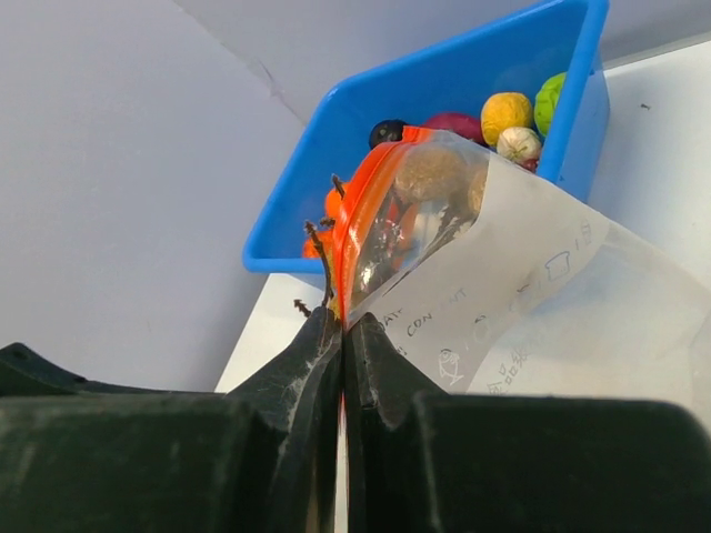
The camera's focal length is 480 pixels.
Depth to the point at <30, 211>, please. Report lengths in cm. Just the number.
59.6
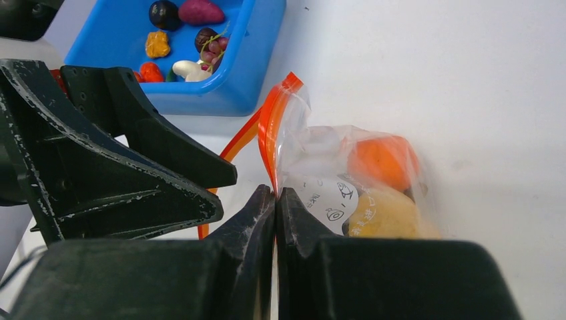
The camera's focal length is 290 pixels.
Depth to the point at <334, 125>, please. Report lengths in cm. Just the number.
40.1
